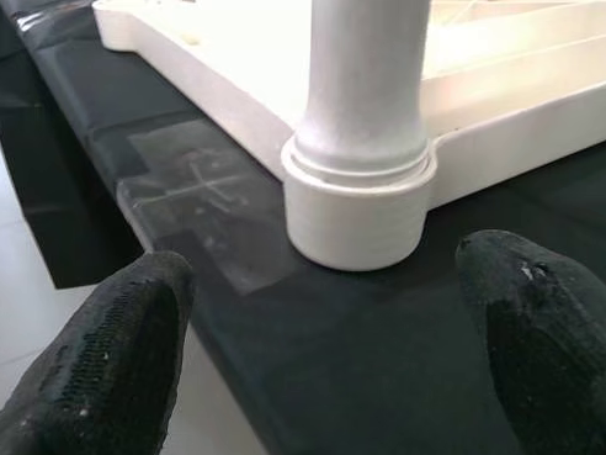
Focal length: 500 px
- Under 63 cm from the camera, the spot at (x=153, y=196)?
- Yep.
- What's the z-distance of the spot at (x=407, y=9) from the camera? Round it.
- 16 cm, roughly.
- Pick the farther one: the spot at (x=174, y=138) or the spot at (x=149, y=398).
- I'd go with the spot at (x=174, y=138).
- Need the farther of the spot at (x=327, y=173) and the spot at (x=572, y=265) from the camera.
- The spot at (x=327, y=173), by depth.
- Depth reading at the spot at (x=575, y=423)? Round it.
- Close to 7 cm.
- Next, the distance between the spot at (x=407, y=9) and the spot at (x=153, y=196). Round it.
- Around 16 cm, point to point.
